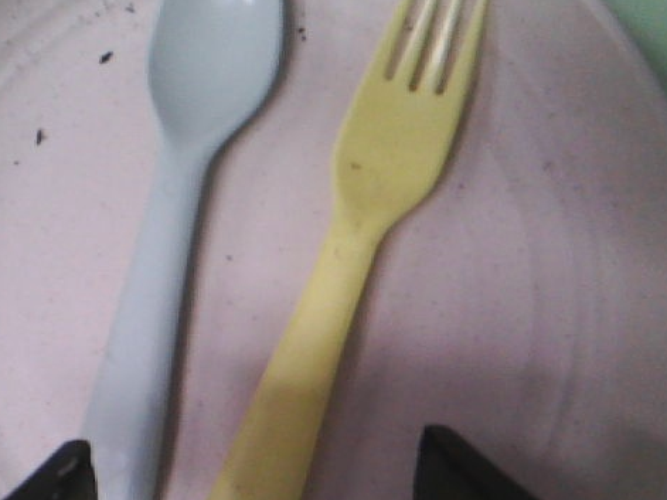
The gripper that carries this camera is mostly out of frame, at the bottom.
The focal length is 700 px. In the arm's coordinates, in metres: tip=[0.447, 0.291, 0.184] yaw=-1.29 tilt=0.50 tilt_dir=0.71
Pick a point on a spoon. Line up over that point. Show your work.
Spoon: at (217, 41)
Where the gripper would land: (307, 455)
Error right in the picture ~ -0.017 m
Error up in the picture ~ 0.095 m
Picture right, in the arm's axes = (cos(yaw), sin(yaw)) = (cos(-1.29), sin(-1.29)) = (0.277, -0.961)
Picture up, in the arm's axes = (-sin(yaw), cos(yaw)) = (0.961, 0.277)
Move = error right * picture right + error up * picture up = -0.017 * (0.277, -0.961) + 0.095 * (0.961, 0.277) = (0.087, 0.043) m
Goal = tip + move = (0.447, 0.291) + (0.087, 0.043) = (0.534, 0.334) m
Length of the move = sqrt(0.087**2 + 0.043**2) = 0.097 m
Lined up before the move (within 0.02 m)? 0.097 >= 0.02, so no
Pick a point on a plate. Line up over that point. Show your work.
Plate: at (531, 319)
Where the gripper would land: (307, 455)
Error right in the picture ~ 0.049 m
Error up in the picture ~ 0.029 m
Picture right, in the arm's axes = (cos(yaw), sin(yaw)) = (cos(-1.29), sin(-1.29)) = (0.277, -0.961)
Picture up, in the arm's axes = (-sin(yaw), cos(yaw)) = (0.961, 0.277)
Move = error right * picture right + error up * picture up = 0.049 * (0.277, -0.961) + 0.029 * (0.961, 0.277) = (0.041, -0.039) m
Goal = tip + move = (0.447, 0.291) + (0.041, -0.039) = (0.488, 0.252) m
Length of the move = sqrt(0.041**2 + (-0.039)**2) = 0.057 m
Lined up before the move (within 0.02 m)? 0.057 >= 0.02, so no
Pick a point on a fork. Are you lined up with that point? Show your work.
Fork: at (402, 119)
Where the gripper would land: (307, 455)
Error right in the picture ~ 0.024 m
Error up in the picture ~ 0.074 m
Picture right, in the arm's axes = (cos(yaw), sin(yaw)) = (cos(-1.29), sin(-1.29)) = (0.277, -0.961)
Picture up, in the arm's axes = (-sin(yaw), cos(yaw)) = (0.961, 0.277)
Move = error right * picture right + error up * picture up = 0.024 * (0.277, -0.961) + 0.074 * (0.961, 0.277) = (0.078, -0.003) m
Goal = tip + move = (0.447, 0.291) + (0.078, -0.003) = (0.525, 0.288) m
Length of the move = sqrt(0.078**2 + (-0.003)**2) = 0.078 m
Lined up (within 0.02 m)? 0.078 >= 0.02, so no
